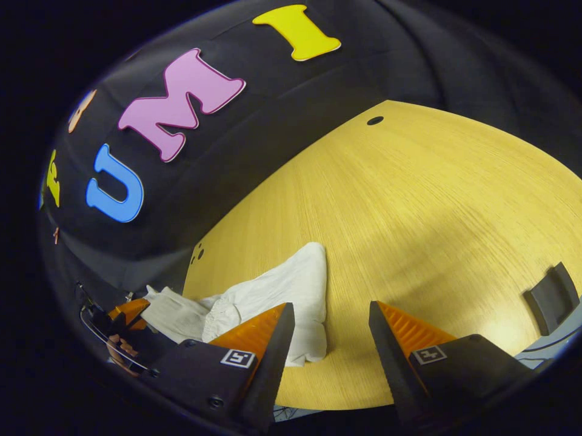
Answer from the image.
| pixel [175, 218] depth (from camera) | 74.2 cm |
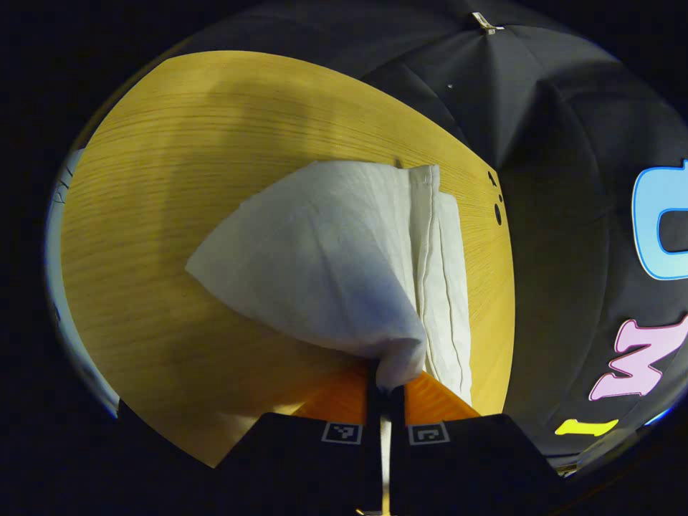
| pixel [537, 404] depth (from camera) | 43.3 cm |
